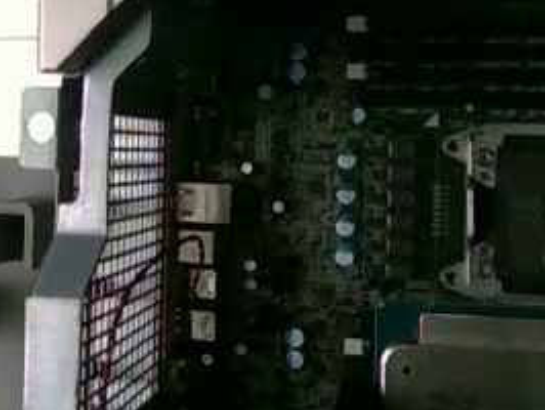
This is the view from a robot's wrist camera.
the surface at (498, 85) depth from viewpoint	33.7 cm
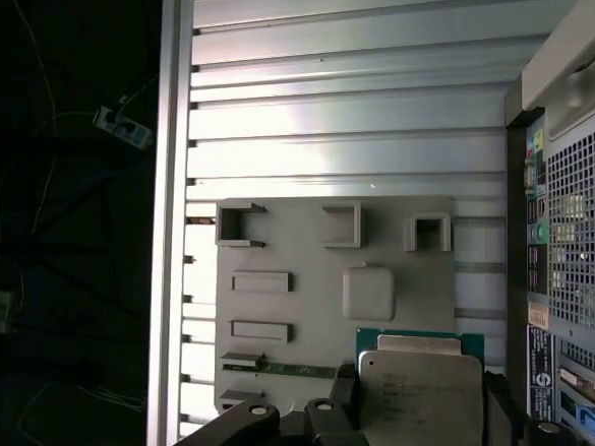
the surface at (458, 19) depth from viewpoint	36.3 cm
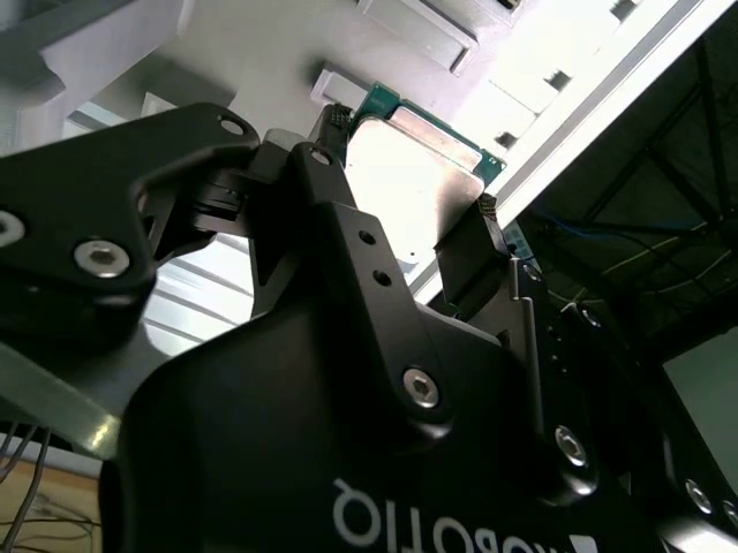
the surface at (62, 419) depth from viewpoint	6.1 cm
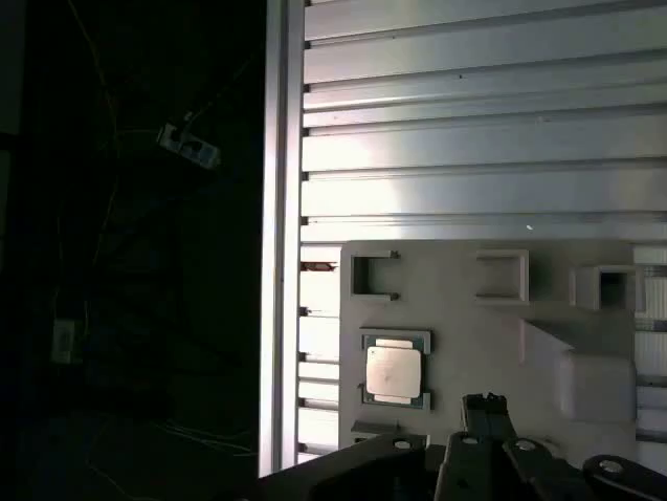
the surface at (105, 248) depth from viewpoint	136.2 cm
